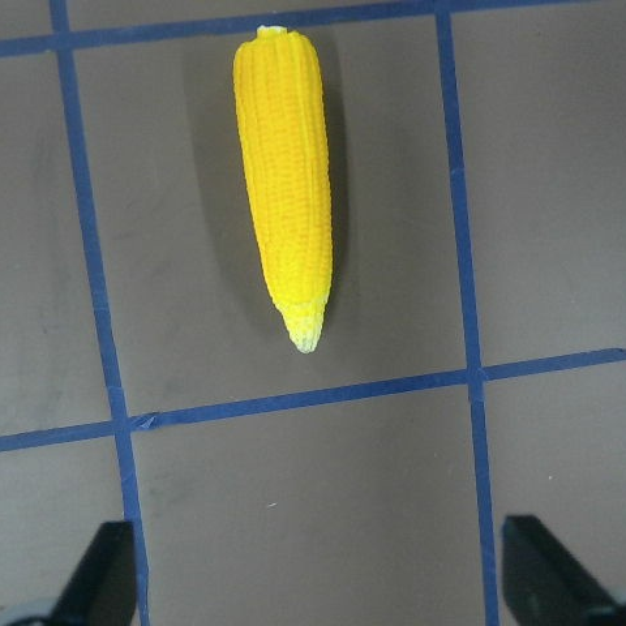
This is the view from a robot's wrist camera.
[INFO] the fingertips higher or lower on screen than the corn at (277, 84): Lower
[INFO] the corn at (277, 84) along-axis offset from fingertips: 19 centimeters
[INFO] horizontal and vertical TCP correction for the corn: Left by 1 centimeter, up by 17 centimeters
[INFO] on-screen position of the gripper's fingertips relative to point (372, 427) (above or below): Below
